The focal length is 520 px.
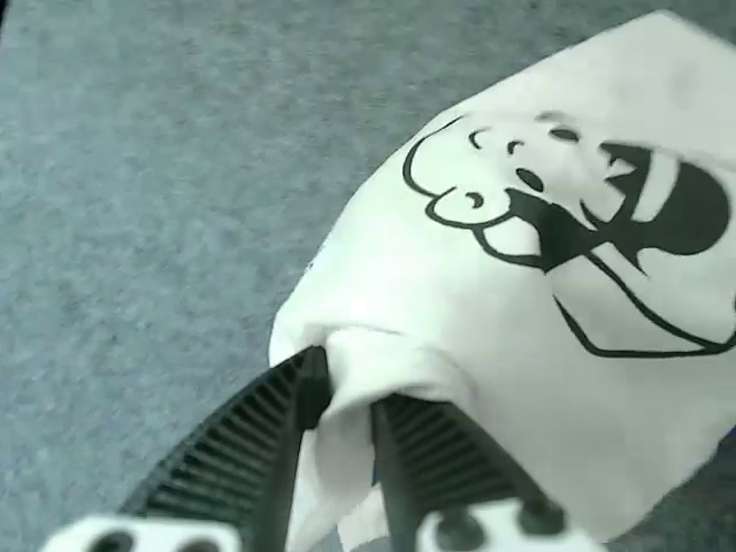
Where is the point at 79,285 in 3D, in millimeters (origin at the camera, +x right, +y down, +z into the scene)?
(-172, 5, 314)

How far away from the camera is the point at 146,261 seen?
30.7 centimetres

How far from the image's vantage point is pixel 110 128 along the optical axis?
1.042 feet

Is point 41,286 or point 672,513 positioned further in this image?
point 41,286

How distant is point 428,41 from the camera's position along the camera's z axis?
0.288 meters

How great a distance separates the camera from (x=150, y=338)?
0.303 m

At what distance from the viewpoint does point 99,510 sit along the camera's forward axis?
0.300m

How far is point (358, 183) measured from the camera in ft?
0.949

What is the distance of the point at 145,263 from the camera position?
0.307 metres

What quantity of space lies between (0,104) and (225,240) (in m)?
0.181

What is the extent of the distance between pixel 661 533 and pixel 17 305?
38.1cm

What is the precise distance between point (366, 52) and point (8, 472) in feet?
1.071

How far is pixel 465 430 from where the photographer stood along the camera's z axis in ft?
0.321

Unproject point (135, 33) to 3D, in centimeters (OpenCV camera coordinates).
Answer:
(-14.1, -14.9, 31.8)

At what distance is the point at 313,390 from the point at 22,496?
0.292m

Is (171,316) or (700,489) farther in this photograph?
(171,316)

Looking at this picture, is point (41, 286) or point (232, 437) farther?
point (41, 286)

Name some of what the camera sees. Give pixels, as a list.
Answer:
- white shirt [541, 289]
